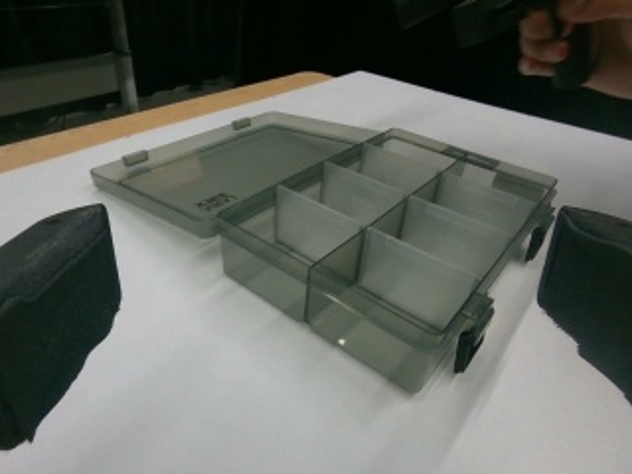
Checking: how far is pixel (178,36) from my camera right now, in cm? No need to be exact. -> I'd estimate 225 cm.
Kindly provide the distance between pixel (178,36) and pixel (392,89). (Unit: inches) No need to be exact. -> They're about 81 in apart.
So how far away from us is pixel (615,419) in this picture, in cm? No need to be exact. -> Around 20 cm.
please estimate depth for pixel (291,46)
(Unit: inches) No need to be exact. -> The camera is 60 in from pixel (291,46).
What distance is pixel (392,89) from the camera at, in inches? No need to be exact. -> 24 in, roughly.
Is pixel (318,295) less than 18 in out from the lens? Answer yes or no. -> yes
